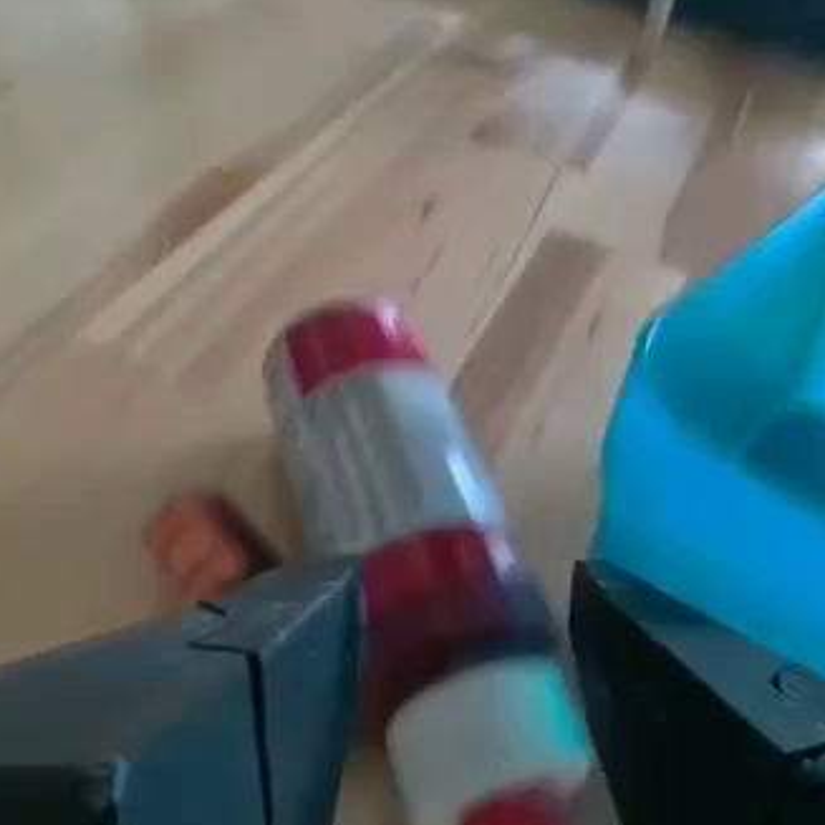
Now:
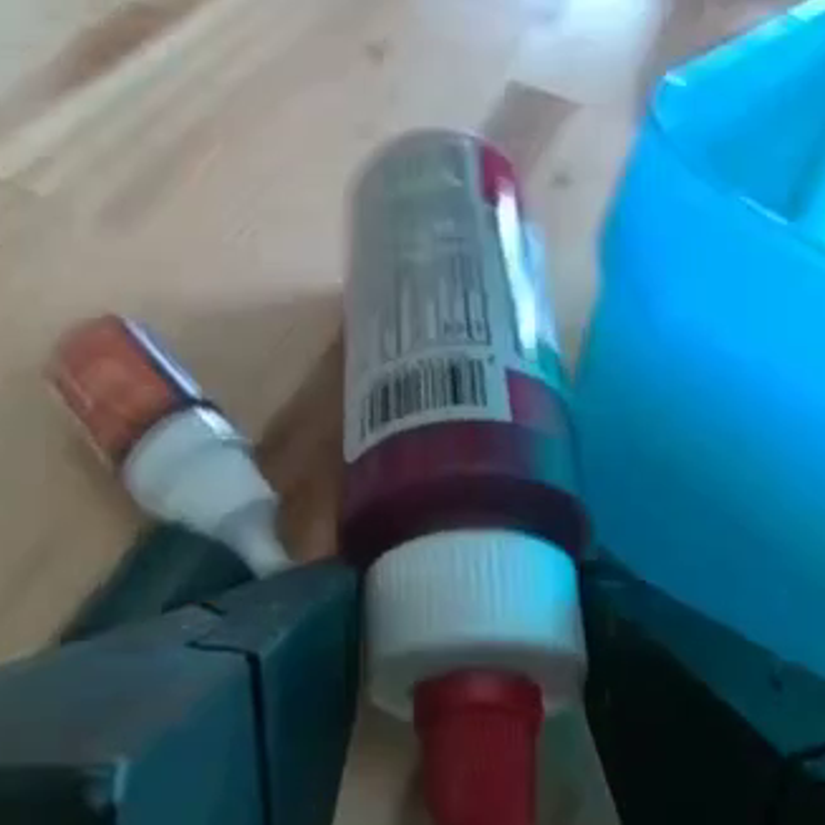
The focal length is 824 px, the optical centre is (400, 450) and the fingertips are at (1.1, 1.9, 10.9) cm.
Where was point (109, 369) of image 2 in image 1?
[197, 540]
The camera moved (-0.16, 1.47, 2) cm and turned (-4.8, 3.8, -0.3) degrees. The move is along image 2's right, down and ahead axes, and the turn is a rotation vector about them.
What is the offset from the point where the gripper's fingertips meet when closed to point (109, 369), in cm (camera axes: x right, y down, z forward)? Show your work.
Same point in image 1: (197, 540)
Lens distortion: small
With the camera's turn undone = (197, 540) rotated by (4.8, -3.8, 0.3) degrees = (139, 470)
Parallax in y = 470 − 369 = 101 px
Pixels from centre = 470 − 450 = 20 px
Depth = (focal length × move down − pixels from centre × move ahead) / parallax = (824 × 1.47 − 20 × 2) / 101 = (1211.28 − 40) / 101 = 1171.28 / 101 = 11.6 cm
Right of the camera = (x − centre x) × depth / focal length = (109 − 400) × 11.6 / 824 = -4.1 cm
Down from the camera = (y − centre y) × depth / focal length = (369 − 450) × 11.6 / 824 = -1.1 cm
Offset = (right, down, depth) − fingertips = (-4.1, -1.1, 11.6) − (1.1, 1.9, 10.9) = (-5.2, -3.0, 0.7) cm
Between the fingers? no
